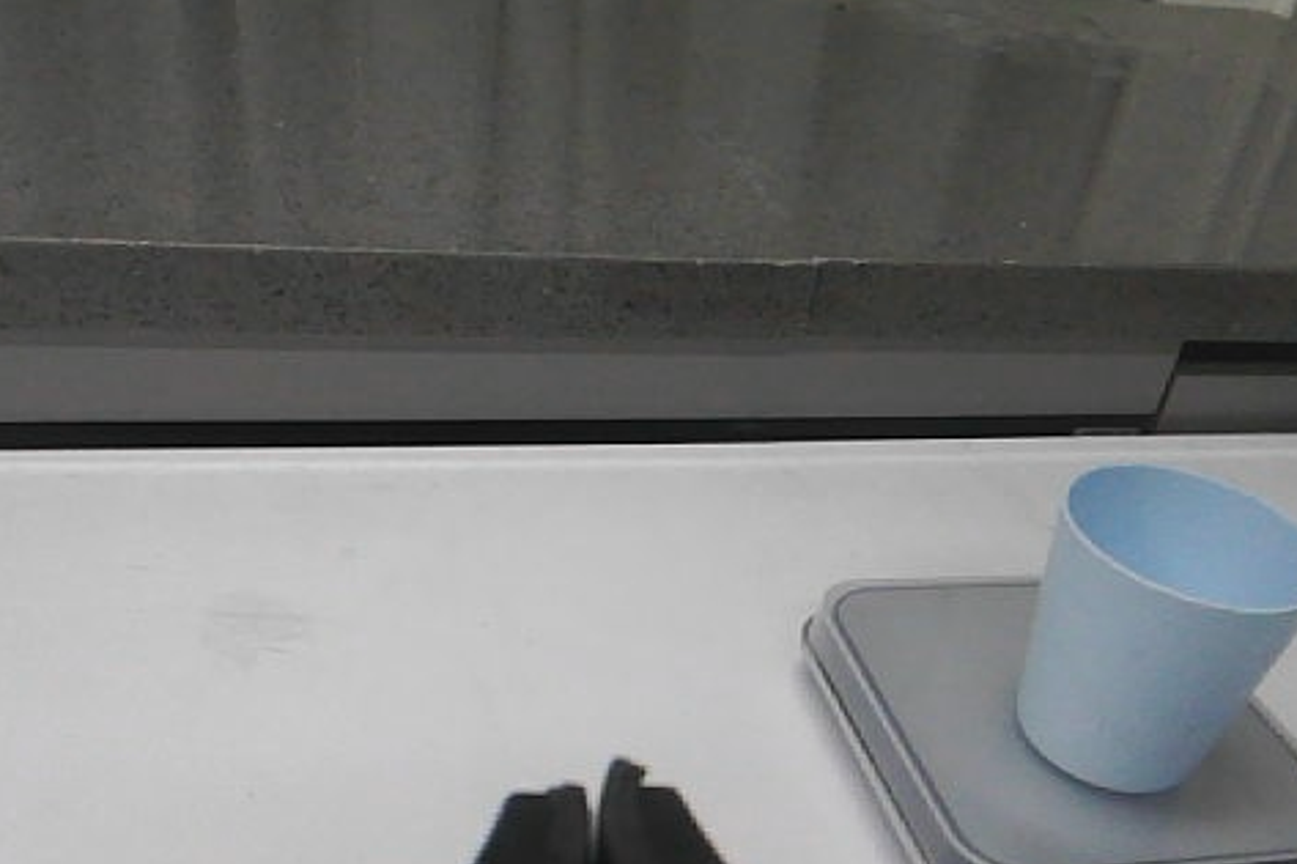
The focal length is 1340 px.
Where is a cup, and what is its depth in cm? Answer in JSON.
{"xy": [1139, 676], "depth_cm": 39.4}
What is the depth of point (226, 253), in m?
0.550
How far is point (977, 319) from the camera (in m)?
0.638
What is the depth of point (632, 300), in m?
0.596
